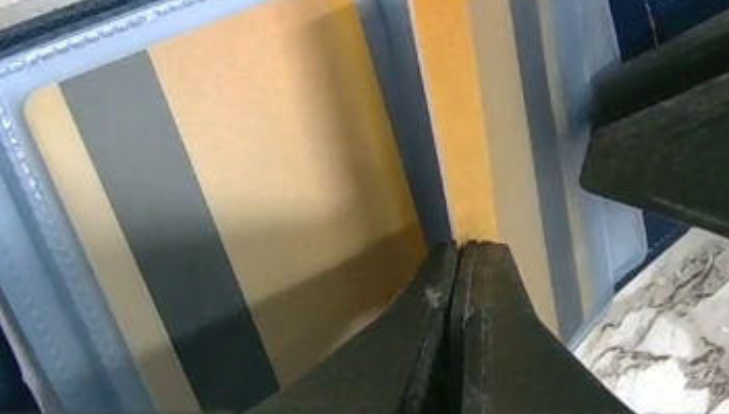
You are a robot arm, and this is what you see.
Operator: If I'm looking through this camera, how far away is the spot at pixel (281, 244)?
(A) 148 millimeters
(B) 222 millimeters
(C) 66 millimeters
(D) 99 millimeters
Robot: (A)
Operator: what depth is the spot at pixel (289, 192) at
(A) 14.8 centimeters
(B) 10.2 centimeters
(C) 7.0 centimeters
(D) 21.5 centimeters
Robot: (A)
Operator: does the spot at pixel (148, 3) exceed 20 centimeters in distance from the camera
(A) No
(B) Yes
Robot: (A)
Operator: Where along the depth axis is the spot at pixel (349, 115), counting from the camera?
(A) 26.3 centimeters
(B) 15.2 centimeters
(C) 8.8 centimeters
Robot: (B)
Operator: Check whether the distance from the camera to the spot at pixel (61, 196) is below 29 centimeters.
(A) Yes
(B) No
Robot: (A)
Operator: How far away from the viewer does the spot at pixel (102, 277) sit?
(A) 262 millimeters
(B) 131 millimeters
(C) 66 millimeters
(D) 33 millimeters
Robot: (B)
